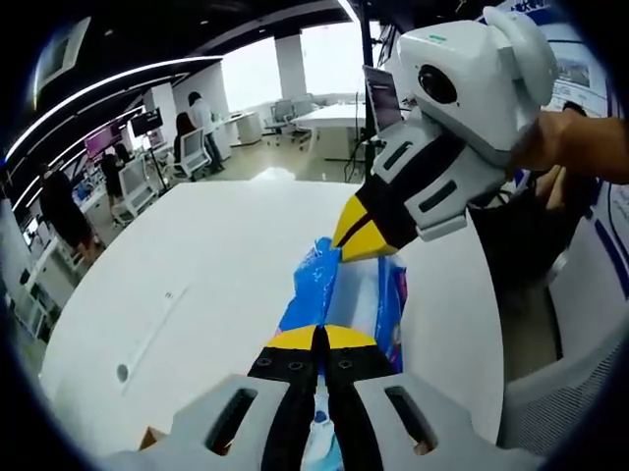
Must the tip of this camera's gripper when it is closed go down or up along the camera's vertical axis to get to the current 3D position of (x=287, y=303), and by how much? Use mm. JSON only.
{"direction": "down", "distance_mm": 59}

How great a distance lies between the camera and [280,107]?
3.683 meters

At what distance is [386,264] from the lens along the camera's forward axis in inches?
5.89

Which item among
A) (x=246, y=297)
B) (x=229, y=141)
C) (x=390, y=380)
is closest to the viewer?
(x=390, y=380)

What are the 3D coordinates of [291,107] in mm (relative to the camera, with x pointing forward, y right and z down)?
(3592, -615, -2533)

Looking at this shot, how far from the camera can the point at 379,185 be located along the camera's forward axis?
0.439ft

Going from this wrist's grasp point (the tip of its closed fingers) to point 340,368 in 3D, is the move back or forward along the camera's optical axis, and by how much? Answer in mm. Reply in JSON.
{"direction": "back", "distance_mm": 59}

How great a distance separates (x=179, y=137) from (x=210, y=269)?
2.538 m

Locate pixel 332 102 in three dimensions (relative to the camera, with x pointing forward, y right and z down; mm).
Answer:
(3920, 233, -2884)

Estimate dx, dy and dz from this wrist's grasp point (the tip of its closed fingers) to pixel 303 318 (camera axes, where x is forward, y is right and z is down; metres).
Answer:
(0.002, -0.010, 0.004)

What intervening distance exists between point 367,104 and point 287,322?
74.3cm

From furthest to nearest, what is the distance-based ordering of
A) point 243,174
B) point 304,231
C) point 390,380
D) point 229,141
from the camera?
point 229,141 → point 243,174 → point 304,231 → point 390,380

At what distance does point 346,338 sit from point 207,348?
27.5cm

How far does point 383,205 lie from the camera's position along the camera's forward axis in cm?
12.9

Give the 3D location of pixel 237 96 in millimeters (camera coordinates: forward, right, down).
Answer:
(4166, -2174, -3521)

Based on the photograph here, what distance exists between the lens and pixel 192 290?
337 millimetres

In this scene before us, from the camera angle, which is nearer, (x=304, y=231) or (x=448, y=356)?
(x=448, y=356)

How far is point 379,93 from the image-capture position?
0.553 metres

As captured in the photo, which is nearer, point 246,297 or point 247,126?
point 246,297

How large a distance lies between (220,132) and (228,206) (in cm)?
376.8

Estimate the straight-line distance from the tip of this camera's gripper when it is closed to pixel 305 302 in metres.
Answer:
0.014

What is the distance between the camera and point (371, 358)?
7.1 cm

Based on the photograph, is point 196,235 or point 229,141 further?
point 229,141

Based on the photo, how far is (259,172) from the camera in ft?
9.436

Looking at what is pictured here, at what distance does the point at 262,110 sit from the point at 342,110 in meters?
3.043

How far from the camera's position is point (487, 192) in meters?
0.085

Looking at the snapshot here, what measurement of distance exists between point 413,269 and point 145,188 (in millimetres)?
2615
